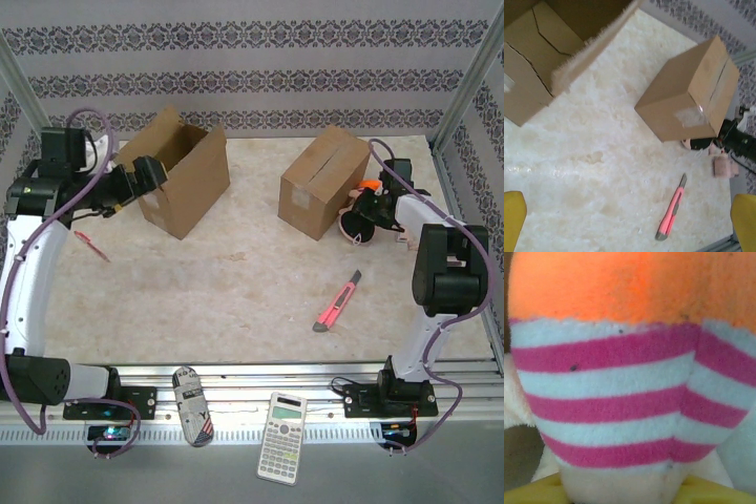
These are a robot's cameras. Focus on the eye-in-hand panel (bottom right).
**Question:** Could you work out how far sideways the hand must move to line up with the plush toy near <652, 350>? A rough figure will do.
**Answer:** 6 mm to the right.

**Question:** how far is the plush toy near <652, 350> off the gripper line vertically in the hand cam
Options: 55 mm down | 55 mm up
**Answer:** 55 mm up

